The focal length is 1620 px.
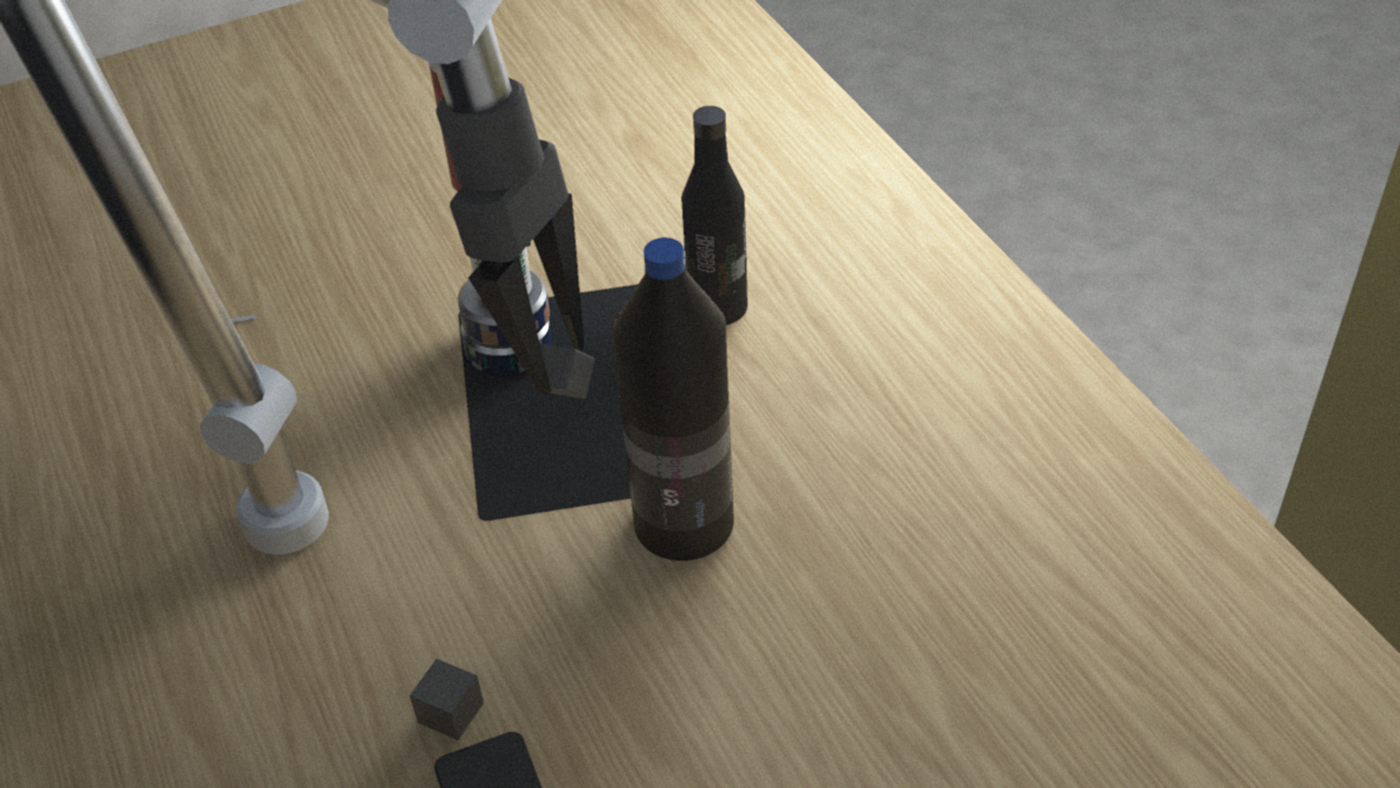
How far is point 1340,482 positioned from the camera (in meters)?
2.230

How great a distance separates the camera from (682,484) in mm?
1319

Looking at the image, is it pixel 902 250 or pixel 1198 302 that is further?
pixel 1198 302

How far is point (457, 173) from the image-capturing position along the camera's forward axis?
3.530 ft

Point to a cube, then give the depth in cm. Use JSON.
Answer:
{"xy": [447, 699], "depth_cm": 125.5}

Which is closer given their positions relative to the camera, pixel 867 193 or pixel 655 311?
pixel 655 311

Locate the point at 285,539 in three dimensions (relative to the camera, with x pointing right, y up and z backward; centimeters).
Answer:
(-35.7, -12.5, -139.7)

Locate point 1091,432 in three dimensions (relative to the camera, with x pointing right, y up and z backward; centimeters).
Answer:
(35.6, -3.5, -147.6)

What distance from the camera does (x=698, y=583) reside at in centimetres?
137.3

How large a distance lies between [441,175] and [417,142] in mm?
71

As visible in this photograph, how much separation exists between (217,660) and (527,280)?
1.447ft

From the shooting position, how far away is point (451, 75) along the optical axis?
3.367 ft

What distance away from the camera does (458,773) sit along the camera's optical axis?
1.243 m

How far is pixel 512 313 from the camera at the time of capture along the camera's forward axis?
111.1 cm

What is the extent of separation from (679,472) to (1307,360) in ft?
6.232

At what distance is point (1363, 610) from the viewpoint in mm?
2348

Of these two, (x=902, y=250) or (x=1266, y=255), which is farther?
(x=1266, y=255)

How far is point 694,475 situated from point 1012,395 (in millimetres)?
362
